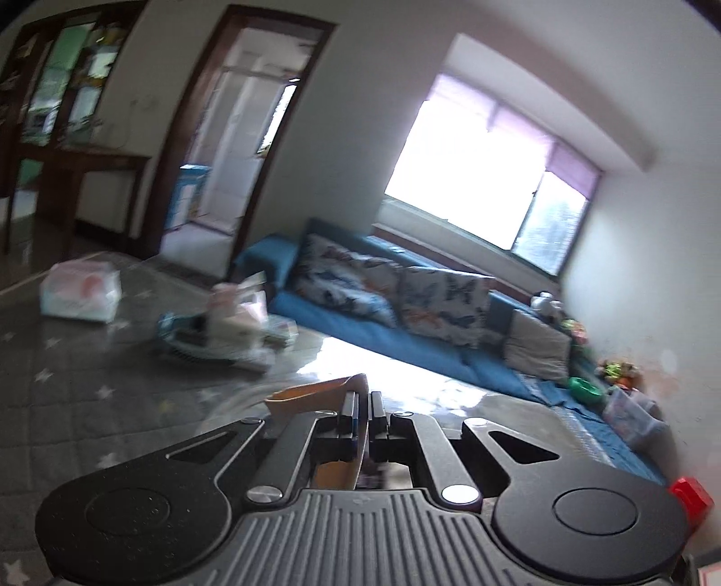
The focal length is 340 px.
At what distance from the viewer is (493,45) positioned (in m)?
1.674

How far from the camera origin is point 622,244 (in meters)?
2.270

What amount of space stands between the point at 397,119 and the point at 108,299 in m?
2.083

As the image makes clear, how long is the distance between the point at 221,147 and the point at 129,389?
426.7 cm

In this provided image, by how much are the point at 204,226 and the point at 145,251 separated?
5.104 feet

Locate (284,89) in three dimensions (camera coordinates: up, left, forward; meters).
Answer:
(2.873, 0.985, 3.407)

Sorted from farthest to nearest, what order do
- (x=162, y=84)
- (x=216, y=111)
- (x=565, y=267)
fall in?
(x=216, y=111)
(x=565, y=267)
(x=162, y=84)

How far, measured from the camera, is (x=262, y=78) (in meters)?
3.293

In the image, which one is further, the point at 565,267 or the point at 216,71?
the point at 565,267

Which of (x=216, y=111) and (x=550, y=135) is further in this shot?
(x=216, y=111)

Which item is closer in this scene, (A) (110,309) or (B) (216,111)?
(A) (110,309)

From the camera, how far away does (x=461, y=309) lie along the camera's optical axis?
2.103 m

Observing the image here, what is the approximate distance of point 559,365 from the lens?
7.121 ft

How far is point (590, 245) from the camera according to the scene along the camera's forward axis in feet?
8.855

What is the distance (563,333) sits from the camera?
93.73 inches

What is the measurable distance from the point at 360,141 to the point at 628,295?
2404 mm

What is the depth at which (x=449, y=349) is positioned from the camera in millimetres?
1947

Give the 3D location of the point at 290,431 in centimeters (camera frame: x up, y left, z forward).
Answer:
(-3.2, 2.0, 8.9)

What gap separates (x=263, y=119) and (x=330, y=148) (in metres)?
2.432

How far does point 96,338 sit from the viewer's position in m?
0.354

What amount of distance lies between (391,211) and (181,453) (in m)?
2.777

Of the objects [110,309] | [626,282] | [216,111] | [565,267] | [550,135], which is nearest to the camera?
[110,309]

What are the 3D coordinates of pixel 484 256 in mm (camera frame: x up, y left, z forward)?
(552, -1103, 2855)
